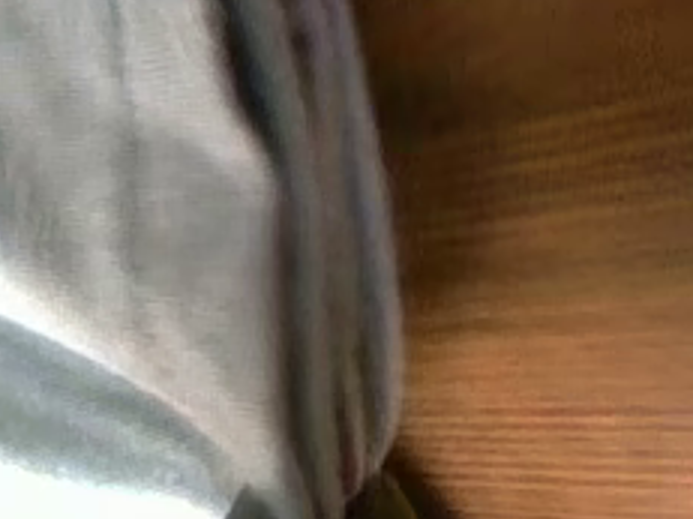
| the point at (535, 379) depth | 4in |
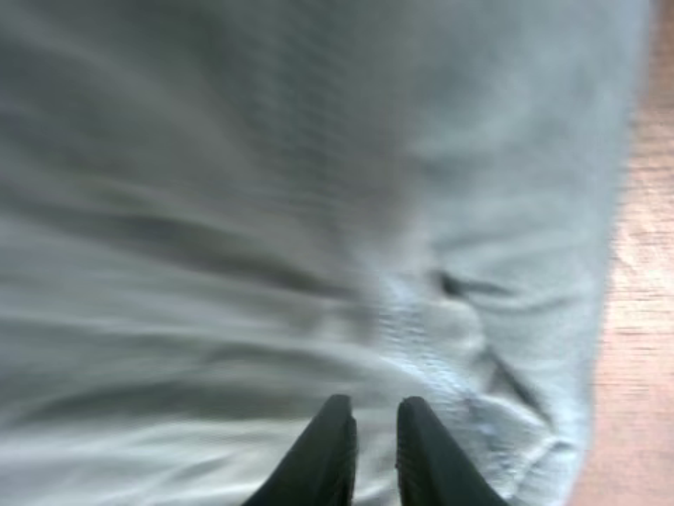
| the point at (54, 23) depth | 4in |
